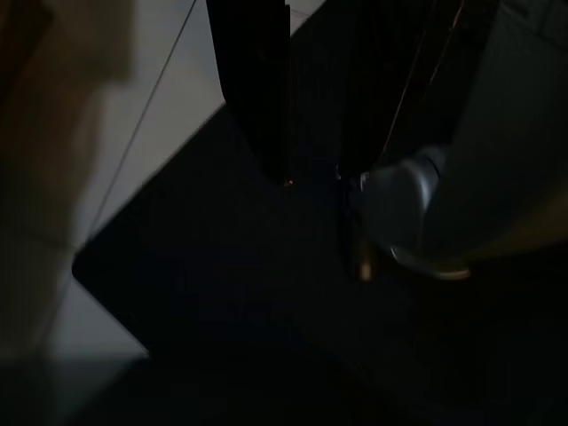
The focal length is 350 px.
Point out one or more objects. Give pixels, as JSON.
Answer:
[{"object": "black mat", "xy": [222, 292]}]

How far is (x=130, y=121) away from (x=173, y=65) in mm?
124

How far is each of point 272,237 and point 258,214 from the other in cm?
4.5

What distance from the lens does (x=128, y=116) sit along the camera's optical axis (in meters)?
0.625

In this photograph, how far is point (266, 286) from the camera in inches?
23.08

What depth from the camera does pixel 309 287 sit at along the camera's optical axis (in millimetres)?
587

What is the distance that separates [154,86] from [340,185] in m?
0.368

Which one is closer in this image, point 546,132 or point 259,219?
point 546,132

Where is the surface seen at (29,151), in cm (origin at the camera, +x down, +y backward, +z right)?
(-13.4, -68.7, -50.1)

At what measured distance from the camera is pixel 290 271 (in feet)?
1.931

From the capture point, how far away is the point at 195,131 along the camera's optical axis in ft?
1.992

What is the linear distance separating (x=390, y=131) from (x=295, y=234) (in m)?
0.512

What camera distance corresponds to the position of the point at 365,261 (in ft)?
1.918

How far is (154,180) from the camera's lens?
606mm

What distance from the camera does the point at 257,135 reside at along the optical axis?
0.282ft

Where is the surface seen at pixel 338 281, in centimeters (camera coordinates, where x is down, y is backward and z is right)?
(10.2, -58.9, 8.7)

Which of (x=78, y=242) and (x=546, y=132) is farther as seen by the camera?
(x=78, y=242)
